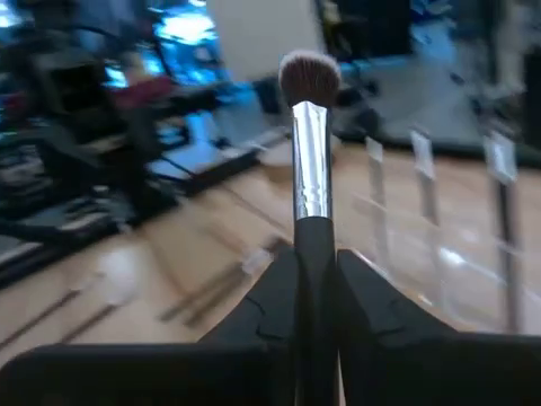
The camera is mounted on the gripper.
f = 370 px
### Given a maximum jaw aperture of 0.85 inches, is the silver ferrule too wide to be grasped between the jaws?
No.

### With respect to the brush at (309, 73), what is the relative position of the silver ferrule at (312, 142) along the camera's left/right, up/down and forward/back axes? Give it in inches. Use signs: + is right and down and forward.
0.0, 0.9, -0.3

